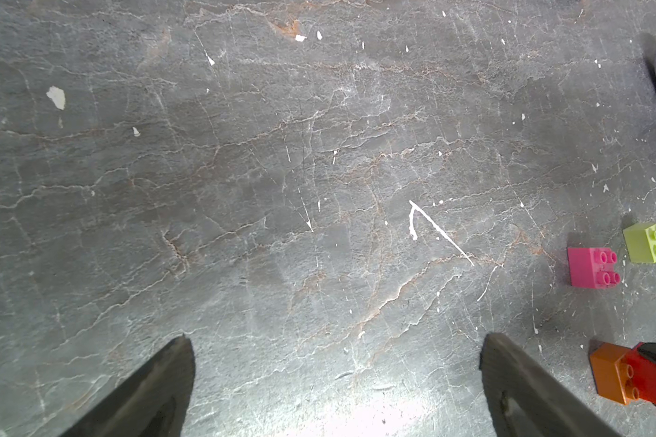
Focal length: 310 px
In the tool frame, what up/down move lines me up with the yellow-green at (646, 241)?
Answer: For the arm to point straight at the yellow-green at (646, 241), its up/down shift in gripper coordinates is 10.5 cm down.
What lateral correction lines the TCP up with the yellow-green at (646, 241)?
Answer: The lateral offset of the yellow-green at (646, 241) from the gripper fingertips is 30.8 cm right.
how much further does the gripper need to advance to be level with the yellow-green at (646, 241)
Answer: In the pointing direction, the distance still to close between the jaws and the yellow-green at (646, 241) is 19.1 cm.
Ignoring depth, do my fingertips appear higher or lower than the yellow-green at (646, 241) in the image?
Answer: The fingertips are lower in the image.
